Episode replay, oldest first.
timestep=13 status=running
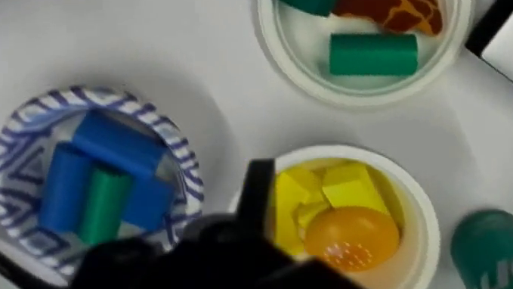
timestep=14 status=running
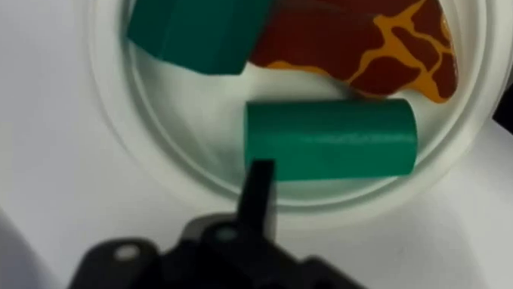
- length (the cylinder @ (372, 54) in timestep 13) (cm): 6.4
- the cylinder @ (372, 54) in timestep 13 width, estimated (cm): 3.0
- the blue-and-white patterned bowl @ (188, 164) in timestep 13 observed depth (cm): 39.6
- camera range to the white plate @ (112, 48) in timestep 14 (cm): 18.9
